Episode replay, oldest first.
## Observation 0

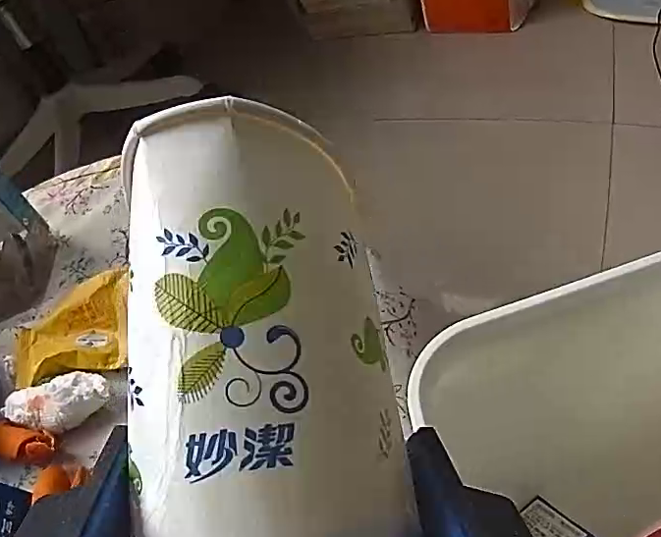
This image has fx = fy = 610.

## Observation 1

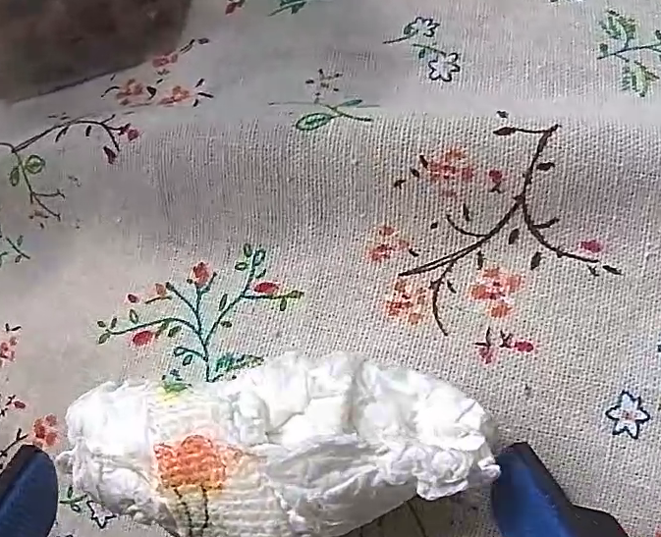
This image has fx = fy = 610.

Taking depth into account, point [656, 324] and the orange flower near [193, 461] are 10.0 cm apart.
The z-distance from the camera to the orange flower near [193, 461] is 10.9 cm.
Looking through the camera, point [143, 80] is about 18.1 cm away.
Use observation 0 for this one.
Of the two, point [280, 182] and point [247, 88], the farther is point [247, 88].
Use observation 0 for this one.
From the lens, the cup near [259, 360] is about 9.7 cm away.
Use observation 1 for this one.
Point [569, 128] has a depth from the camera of 12.6 cm.
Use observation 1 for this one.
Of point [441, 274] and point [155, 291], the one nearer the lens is point [441, 274].
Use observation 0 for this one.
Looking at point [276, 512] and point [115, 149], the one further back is point [115, 149].
